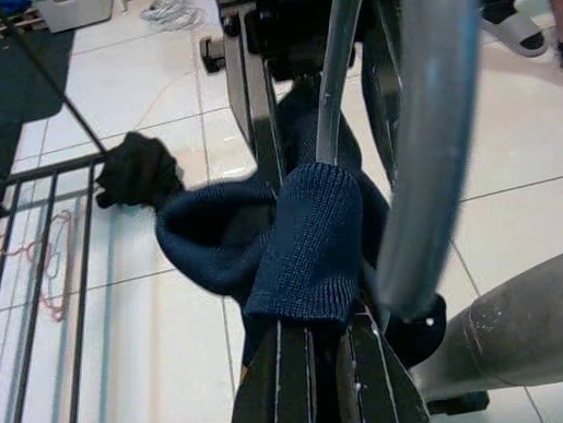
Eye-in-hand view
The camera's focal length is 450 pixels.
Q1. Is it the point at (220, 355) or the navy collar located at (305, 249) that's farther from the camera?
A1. the point at (220, 355)

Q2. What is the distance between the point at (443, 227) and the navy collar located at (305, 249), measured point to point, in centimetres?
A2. 2.8 centimetres

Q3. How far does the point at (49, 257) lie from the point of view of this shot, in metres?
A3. 1.183 metres

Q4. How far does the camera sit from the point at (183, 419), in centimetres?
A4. 90.7 centimetres

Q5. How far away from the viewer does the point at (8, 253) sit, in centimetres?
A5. 120.5 centimetres

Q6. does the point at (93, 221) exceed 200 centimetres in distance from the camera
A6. no

